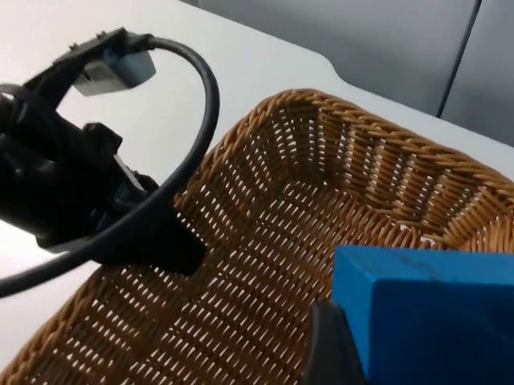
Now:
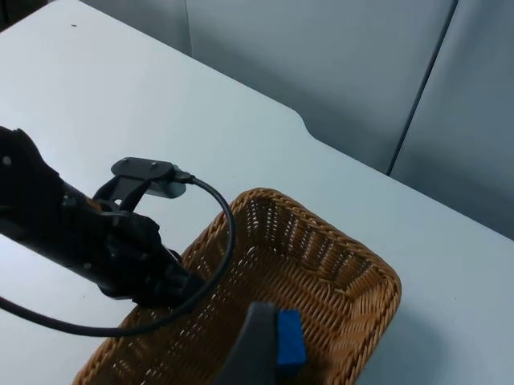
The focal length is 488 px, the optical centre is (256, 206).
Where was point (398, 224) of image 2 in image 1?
hidden
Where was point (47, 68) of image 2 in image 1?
[40, 33]
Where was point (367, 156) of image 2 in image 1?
[410, 99]
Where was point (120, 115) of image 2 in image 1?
hidden
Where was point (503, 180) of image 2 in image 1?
out of view
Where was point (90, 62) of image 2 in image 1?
[86, 22]
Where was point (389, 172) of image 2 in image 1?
[437, 117]
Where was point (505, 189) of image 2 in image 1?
out of view
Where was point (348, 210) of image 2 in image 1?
hidden
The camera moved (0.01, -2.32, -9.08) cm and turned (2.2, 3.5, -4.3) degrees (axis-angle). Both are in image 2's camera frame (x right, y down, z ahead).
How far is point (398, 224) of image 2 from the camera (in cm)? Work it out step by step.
Same point in image 1: hidden, so can't triangulate
Depth ≈ 61.0 cm
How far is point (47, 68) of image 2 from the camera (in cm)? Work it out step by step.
Same point in image 1: (40, 33)
Lens distortion: small
Without the rotation = (40, 33) rotated by (-2.2, -3.5, 4.3) degrees = (20, 32)
Shift in y = 32 − 68 = -36 px
Pixels from centre = 32 − 206 = -174 px
Depth = (focal length × move down − pixels from centre × move ahead) ÷ shift = (488 × (-2.32) − (-174) × (-9.08)) ÷ (-36) = (-1132.16 − 1579.92) ÷ (-36) = -2712.08 ÷ (-36) = 75.3 cm
